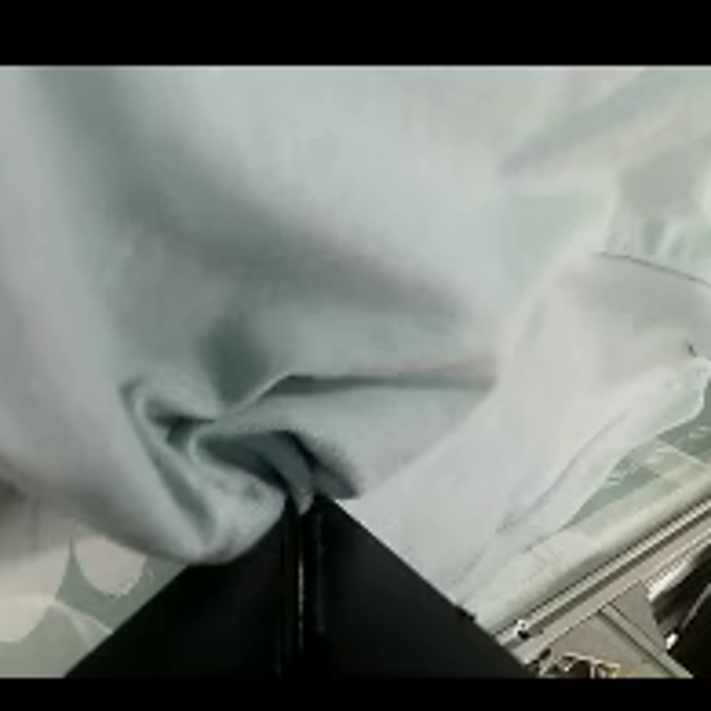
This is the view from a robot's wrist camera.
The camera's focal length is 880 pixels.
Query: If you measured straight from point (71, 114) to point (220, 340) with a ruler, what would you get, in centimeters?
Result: Somewhere around 4.1 cm.
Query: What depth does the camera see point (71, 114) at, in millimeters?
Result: Approximately 95 mm.
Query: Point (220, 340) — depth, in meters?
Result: I'd say 0.126 m.
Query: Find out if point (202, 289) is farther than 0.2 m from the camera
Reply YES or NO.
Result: NO.
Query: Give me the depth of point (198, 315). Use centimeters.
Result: Maybe 12.4 cm.
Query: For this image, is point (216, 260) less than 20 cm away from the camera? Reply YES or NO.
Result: YES.
